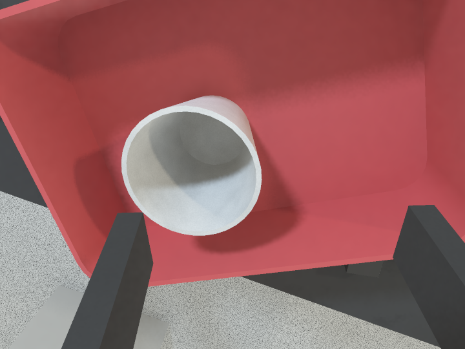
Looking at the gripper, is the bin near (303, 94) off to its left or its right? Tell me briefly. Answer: It's right for the bin.
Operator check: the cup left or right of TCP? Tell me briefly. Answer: From what I can see, left.
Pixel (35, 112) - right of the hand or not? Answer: no
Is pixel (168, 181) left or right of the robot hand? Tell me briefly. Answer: Left, I think.
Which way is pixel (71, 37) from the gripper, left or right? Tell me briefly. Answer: The answer is left.
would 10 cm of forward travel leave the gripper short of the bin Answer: yes
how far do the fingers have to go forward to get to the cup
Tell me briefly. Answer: Around 16.2 cm to go.
